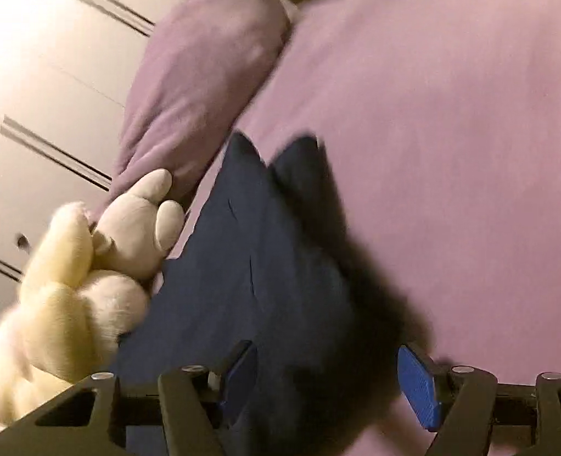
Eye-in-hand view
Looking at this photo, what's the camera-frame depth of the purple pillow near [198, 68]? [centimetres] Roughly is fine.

Along the camera's viewing axis, the purple pillow near [198, 68] is 67 centimetres out.

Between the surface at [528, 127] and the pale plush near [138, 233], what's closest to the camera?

Checking the surface at [528, 127] against the pale plush near [138, 233], the one with less depth is the surface at [528, 127].

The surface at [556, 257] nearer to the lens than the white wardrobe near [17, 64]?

Yes

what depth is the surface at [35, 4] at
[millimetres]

The distance from the camera to the surface at [35, 4] is 1563 millimetres.

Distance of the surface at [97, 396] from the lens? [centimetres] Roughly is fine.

Seen from the camera, the surface at [97, 396] lies at a depth of 8 centimetres.

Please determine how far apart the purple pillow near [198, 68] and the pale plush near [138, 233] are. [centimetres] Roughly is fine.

The 3D distance between the purple pillow near [198, 68] and the pale plush near [138, 233] comes to 30 centimetres.

